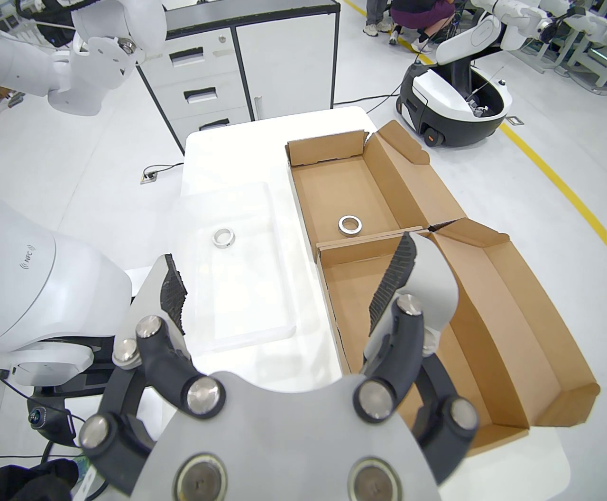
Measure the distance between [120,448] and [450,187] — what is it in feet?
5.874

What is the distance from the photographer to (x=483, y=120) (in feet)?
4.445

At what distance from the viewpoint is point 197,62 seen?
2.697 ft

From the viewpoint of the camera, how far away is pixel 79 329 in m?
0.373

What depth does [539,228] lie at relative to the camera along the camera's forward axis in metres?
1.219

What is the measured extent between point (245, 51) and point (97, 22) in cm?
69.9

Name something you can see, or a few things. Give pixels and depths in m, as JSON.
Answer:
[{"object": "filing cabinet", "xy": [237, 61], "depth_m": 0.838}]

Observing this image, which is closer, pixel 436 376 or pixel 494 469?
pixel 436 376

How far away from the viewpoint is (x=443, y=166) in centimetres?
152.6

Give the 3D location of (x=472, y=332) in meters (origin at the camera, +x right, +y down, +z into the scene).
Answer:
(0.285, 0.143, 0.343)

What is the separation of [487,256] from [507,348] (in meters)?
0.248

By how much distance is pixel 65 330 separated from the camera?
1.159 ft

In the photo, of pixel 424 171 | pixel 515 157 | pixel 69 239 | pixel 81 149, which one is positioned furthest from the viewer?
pixel 81 149

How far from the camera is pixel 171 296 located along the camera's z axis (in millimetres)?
101

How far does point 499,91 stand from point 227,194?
77.04 inches

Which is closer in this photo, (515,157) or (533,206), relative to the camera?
(533,206)

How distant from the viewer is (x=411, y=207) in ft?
1.534

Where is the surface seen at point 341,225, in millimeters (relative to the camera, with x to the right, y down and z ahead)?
(105, -35, 496)
